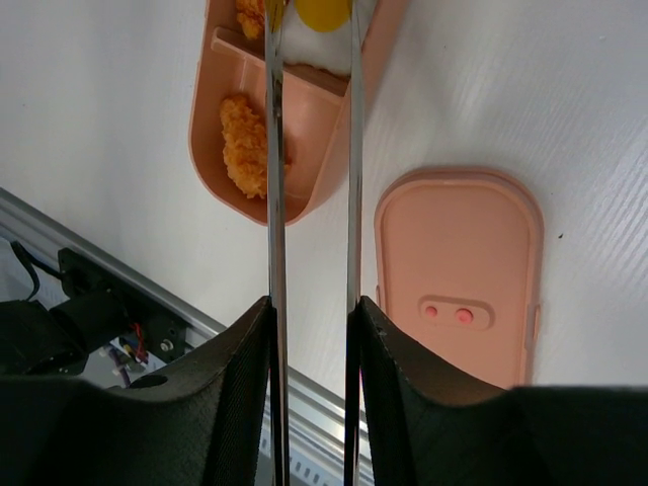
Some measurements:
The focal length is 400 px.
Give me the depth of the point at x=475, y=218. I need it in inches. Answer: 9.2 in
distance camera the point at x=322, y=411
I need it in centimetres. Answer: 36.9 cm
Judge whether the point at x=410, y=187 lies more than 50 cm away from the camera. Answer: No
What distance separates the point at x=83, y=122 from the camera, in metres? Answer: 0.377 m
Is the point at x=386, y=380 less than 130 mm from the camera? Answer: Yes
